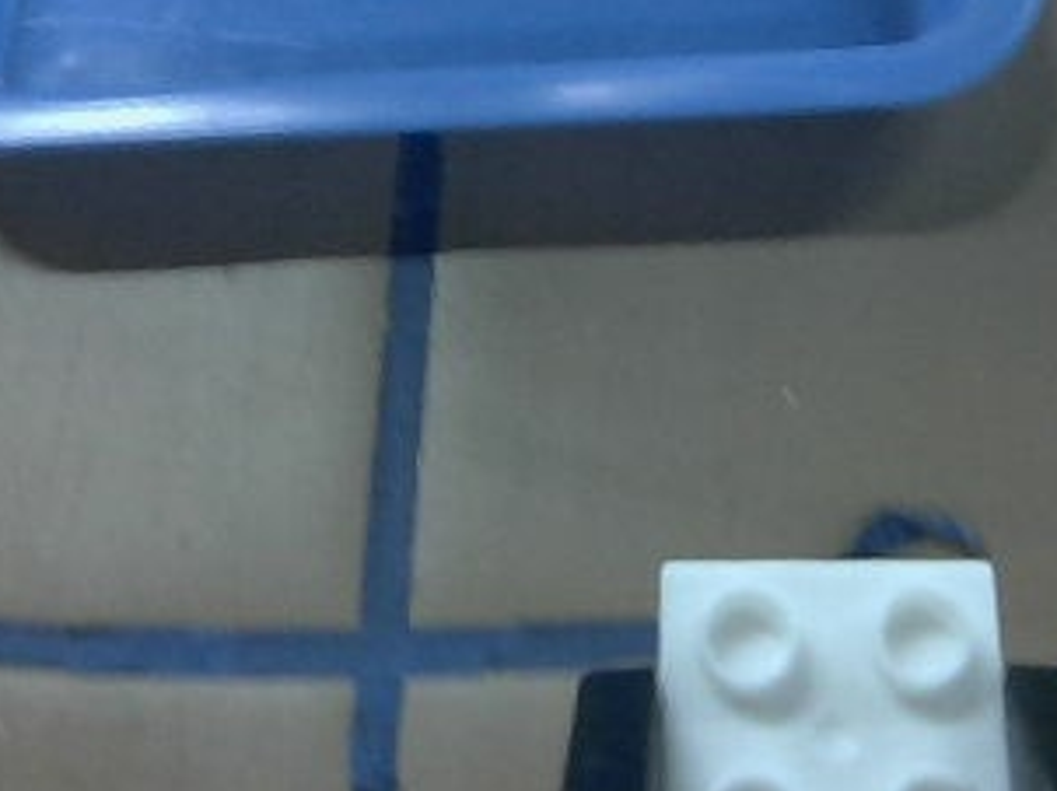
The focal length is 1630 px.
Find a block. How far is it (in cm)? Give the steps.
Location: (831, 694)
Opposite edges: (664, 751), (1007, 743)
Size in the image = √((1007 − 664)² + (751 − 743)²) = 343 px
Real size ≈ 3.0 cm
Depth = focal length × real size ÷ size in the image = 1630 × 3.0 ÷ 343 = 14.3 cm
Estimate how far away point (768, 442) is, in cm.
33.7
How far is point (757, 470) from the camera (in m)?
0.335
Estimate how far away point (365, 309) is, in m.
0.354
